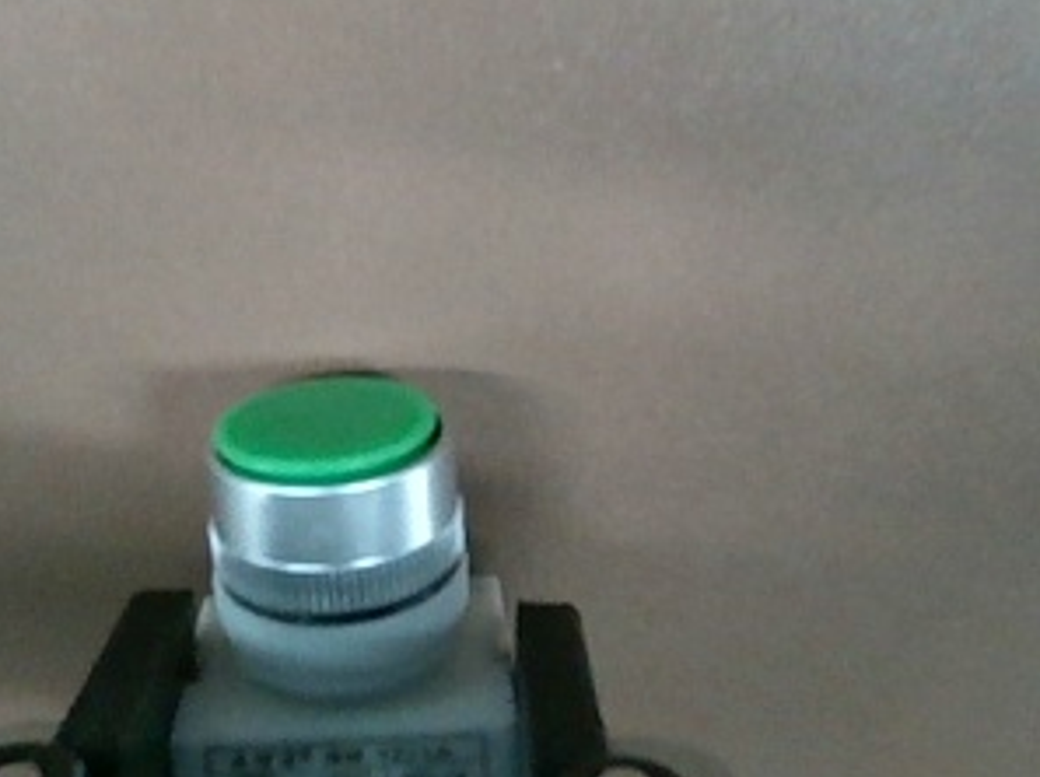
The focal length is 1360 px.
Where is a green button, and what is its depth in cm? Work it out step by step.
Pixel: (323, 432)
Endpoints: (214, 442), (441, 420)
Size in pixels = sqrt((441 - 214)**2 + (442 - 420)**2) = 228 px
Real size ~ 2.5 cm
Depth = focal length * real size / size in pixels = 1360 * 2.5 / 228 = 14.9 cm
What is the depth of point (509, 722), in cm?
14.1
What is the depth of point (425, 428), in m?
0.15
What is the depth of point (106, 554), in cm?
16.3
